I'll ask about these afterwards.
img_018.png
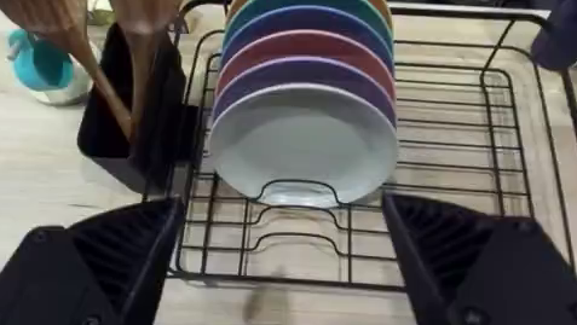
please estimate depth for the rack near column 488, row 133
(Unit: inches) 21in
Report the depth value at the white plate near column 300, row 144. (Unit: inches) 17in
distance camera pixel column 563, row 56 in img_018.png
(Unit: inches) 21in
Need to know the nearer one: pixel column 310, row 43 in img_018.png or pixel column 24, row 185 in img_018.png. pixel column 310, row 43 in img_018.png
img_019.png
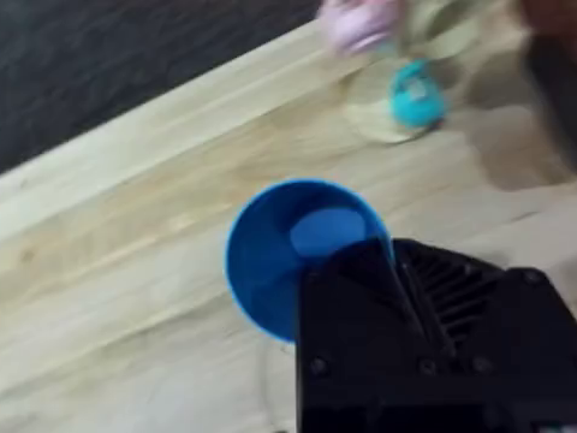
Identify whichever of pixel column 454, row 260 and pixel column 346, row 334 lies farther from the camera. pixel column 454, row 260
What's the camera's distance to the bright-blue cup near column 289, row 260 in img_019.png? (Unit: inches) 8in
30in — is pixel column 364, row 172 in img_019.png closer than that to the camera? yes
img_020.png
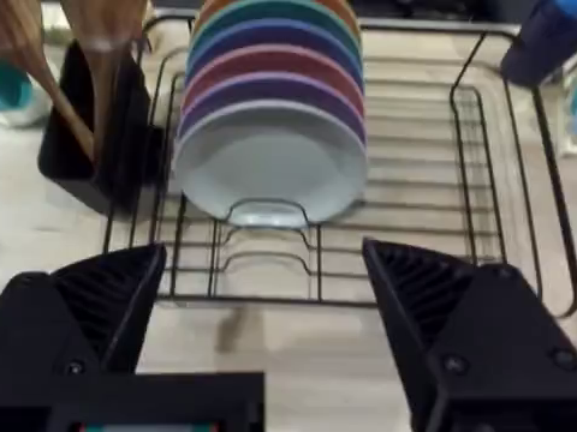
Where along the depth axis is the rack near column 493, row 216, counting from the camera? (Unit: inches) 20in
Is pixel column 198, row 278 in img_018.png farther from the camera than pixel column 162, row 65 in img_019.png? no
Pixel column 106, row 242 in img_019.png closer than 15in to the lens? no
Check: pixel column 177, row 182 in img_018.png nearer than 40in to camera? yes
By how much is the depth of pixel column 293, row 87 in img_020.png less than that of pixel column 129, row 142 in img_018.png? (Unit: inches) 4in
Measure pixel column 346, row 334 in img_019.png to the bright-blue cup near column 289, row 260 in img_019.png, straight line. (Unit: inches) 3in
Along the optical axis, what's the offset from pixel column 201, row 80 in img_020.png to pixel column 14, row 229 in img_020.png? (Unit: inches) 3in
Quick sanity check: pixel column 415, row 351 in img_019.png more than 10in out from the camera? no
